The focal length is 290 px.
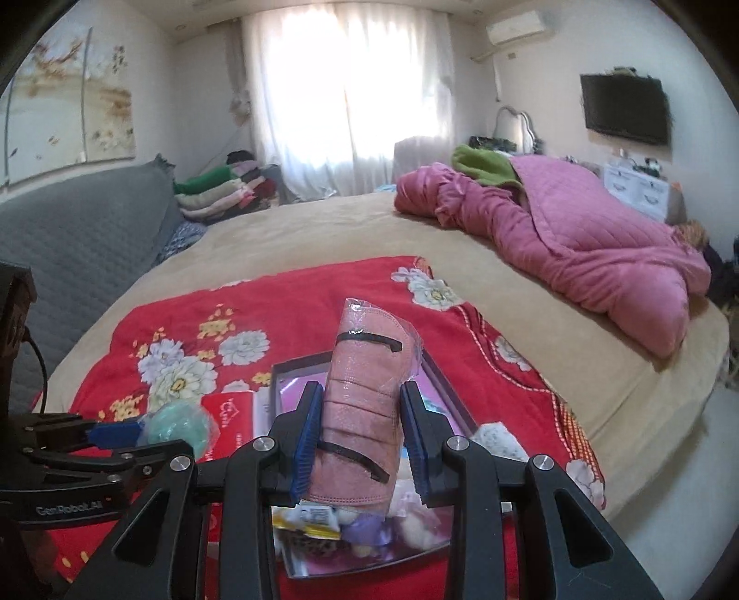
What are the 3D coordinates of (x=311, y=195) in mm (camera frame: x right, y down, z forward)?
(-497, -1132, 2497)

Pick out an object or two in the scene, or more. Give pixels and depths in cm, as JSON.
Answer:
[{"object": "box", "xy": [296, 365], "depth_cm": 41.6}, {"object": "pink quilt", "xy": [578, 236], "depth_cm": 53.5}]

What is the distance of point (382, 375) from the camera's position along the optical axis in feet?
0.388

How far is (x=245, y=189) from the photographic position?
5.778 feet

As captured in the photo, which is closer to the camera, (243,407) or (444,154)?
(243,407)

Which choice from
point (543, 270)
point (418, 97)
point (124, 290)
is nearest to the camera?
point (543, 270)

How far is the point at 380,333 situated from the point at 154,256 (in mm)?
1549

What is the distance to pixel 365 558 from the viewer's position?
195 millimetres

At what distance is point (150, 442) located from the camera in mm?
132

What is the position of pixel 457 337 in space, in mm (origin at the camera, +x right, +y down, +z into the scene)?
(152, 36, 451)

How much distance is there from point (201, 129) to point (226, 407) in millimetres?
2980

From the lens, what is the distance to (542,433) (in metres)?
0.281

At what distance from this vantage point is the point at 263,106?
2054 millimetres

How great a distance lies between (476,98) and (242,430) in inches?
142.95

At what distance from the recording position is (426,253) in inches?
31.91

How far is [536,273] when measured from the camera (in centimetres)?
60.5

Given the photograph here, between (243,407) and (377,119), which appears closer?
(243,407)

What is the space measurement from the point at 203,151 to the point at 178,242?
1557 millimetres
